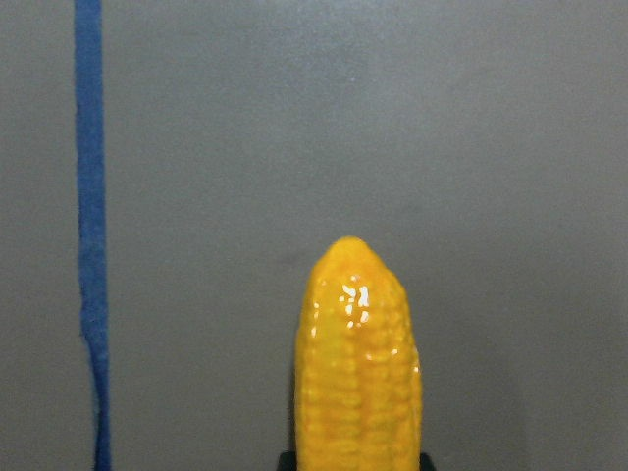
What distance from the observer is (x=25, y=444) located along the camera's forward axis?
0.522 feet

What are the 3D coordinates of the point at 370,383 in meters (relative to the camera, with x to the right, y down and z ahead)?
(0.015, 0.041, 0.124)

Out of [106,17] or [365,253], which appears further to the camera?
[106,17]

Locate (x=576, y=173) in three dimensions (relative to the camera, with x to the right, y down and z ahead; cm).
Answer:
(9.9, -2.3, 17.1)

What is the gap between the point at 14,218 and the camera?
16.1 centimetres

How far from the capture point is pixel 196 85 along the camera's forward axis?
0.17m

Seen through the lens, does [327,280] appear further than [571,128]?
No

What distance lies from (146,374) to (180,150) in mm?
81

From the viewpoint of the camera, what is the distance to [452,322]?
16.7 cm

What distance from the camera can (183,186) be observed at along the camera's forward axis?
0.16 meters

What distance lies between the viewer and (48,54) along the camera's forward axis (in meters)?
0.16

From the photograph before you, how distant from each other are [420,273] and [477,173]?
4.3 centimetres

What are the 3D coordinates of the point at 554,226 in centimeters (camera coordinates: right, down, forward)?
(9.0, -0.3, 17.0)

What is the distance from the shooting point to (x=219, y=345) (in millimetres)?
163

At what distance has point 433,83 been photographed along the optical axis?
0.17m

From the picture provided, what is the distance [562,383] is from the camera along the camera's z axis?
168mm

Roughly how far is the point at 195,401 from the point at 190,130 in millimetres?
98

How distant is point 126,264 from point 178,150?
4.5cm

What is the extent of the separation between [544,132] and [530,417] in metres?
0.11
